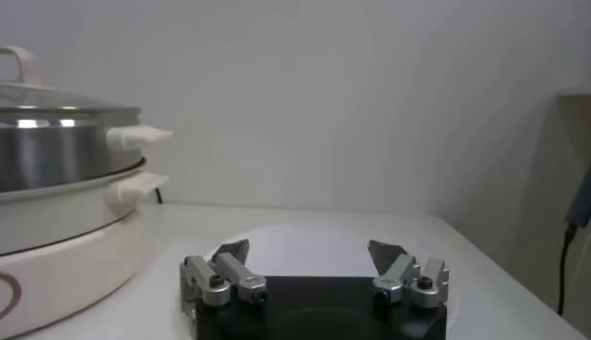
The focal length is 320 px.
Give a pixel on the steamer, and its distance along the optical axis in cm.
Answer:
[52,186], 29.1 cm

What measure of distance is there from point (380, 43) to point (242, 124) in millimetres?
333

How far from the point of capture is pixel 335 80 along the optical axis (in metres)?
0.660

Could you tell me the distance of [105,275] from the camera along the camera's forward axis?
35.4 cm

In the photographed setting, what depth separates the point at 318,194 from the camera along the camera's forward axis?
0.714 m

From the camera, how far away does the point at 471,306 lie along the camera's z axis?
0.376 metres

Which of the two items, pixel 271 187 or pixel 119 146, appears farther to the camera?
pixel 271 187

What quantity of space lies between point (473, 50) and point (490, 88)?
3.48 inches

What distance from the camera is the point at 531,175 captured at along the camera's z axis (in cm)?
69.3

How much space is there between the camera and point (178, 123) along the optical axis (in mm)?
692

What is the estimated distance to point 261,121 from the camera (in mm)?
684

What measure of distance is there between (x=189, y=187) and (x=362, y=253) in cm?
42.2

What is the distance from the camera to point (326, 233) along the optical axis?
22.91 inches

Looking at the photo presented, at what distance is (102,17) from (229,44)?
10.78 inches

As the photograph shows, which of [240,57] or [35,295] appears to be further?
[240,57]

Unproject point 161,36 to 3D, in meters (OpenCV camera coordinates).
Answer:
(-0.281, -0.278, 0.655)

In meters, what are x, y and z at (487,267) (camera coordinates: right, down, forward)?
(0.294, 0.149, 0.476)

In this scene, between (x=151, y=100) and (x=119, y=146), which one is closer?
(x=119, y=146)
